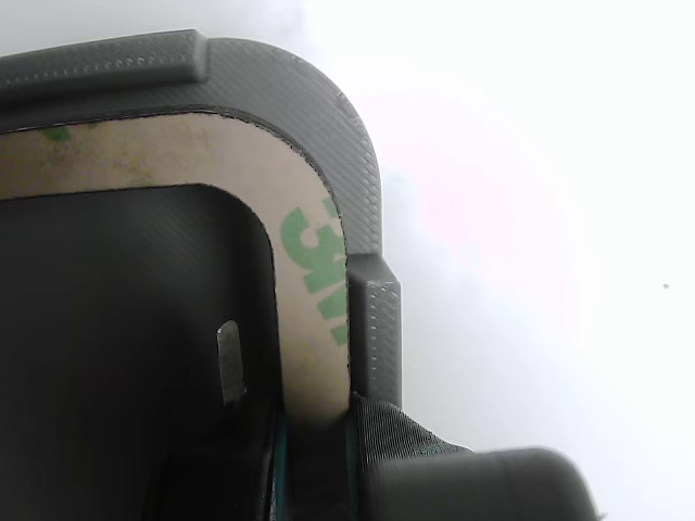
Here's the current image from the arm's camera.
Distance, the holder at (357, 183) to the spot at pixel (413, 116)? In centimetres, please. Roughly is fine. 6 centimetres
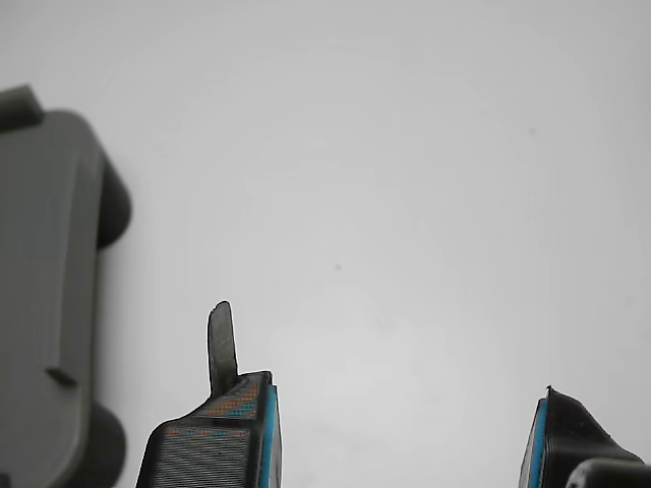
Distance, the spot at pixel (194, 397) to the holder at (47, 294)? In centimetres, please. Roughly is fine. 8 centimetres
